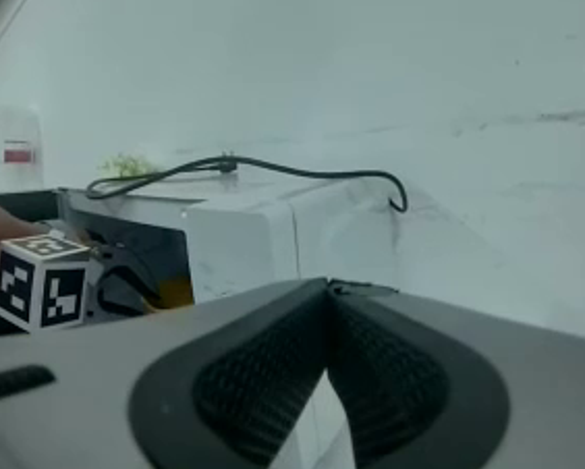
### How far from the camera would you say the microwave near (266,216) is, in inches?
around 7.9 inches

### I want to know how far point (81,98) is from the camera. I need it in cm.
around 100.1 centimeters

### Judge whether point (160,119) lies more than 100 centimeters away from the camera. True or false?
false

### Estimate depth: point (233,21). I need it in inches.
around 22.2 inches

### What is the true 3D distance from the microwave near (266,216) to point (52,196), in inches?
around 17.0 inches

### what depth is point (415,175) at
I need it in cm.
around 45.4 centimeters

